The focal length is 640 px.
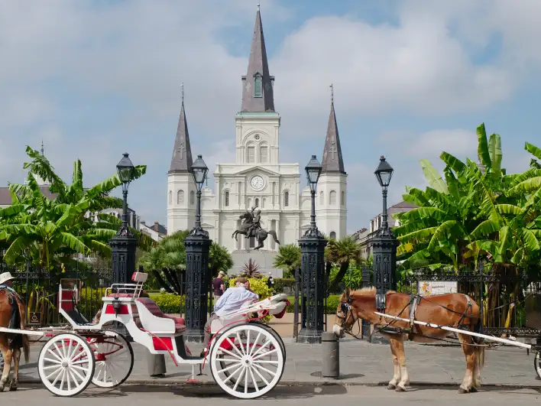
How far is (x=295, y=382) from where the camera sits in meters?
10.1

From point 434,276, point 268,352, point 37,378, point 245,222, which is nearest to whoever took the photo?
point 268,352

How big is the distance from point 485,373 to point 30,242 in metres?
12.5

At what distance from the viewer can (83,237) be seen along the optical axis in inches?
715

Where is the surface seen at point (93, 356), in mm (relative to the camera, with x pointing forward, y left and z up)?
(8520, 2346, -2037)

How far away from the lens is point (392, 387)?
957 centimetres

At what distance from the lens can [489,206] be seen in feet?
52.7

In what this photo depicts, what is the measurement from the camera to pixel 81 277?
17.0m

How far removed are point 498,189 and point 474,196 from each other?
0.96 metres

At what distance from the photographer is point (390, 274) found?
15.9 meters

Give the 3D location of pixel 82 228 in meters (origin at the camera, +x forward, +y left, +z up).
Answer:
(19.11, 5.58, -0.75)

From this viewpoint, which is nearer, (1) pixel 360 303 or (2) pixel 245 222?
(1) pixel 360 303

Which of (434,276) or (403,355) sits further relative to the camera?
(434,276)

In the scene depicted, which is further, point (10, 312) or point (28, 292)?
point (28, 292)

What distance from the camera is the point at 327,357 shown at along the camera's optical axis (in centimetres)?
1046

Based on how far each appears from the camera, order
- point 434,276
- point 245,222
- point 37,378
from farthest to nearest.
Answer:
point 245,222, point 434,276, point 37,378

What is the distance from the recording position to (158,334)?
883 cm

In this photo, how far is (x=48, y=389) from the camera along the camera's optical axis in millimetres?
8831

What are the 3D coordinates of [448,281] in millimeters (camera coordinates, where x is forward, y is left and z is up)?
(15552, -4290, -1893)

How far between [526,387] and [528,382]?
38 cm

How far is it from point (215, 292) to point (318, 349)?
15.2ft

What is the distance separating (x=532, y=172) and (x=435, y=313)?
914cm

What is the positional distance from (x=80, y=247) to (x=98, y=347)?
332 inches
